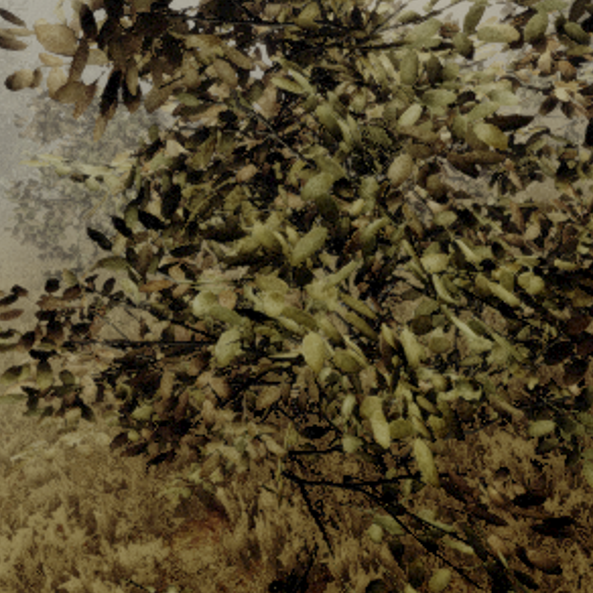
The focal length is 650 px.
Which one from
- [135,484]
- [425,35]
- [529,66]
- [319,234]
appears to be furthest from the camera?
[135,484]

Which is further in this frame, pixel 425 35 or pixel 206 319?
pixel 206 319

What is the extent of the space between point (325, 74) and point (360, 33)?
0.36 m

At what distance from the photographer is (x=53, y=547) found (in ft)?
13.8

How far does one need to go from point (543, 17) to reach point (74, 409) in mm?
2557

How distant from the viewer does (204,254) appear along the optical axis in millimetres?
4177

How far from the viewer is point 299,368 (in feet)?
11.3

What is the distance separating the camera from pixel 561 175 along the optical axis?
3040mm

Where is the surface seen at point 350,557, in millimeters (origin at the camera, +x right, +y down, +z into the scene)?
(276, 1478, 3833)

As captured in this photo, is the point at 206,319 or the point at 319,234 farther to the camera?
the point at 206,319

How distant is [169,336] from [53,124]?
309 inches

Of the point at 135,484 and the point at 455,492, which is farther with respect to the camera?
the point at 135,484

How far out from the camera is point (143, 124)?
10487 mm

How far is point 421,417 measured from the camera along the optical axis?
2.30 metres

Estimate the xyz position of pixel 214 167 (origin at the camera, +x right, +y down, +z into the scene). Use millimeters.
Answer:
(-389, -591, 2914)

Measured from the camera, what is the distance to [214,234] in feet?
7.19

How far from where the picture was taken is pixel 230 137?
267cm

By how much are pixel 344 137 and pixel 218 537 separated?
3.55 meters

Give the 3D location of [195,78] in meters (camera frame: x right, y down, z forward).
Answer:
(-0.36, -0.77, 2.22)

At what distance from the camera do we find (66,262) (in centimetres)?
1224

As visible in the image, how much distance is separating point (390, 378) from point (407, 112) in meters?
1.01

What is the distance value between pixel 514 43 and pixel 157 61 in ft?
5.51

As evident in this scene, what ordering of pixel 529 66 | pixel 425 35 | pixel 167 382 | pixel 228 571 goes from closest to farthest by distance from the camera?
pixel 425 35 → pixel 167 382 → pixel 529 66 → pixel 228 571
